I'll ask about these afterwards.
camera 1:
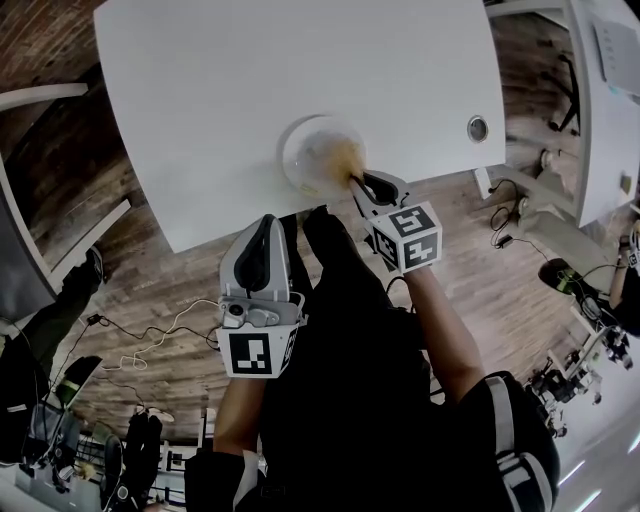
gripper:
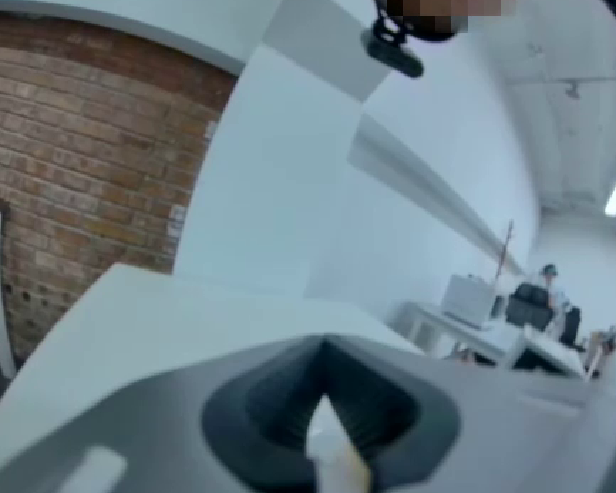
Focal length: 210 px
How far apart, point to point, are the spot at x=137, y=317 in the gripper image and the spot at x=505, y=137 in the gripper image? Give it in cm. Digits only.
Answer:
271.4
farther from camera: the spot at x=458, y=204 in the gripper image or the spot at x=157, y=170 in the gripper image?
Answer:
spot at x=458, y=204 in the gripper image
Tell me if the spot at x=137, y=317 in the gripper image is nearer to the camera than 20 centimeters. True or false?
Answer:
False.
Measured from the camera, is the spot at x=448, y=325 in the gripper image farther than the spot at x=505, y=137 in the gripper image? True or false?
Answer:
False.
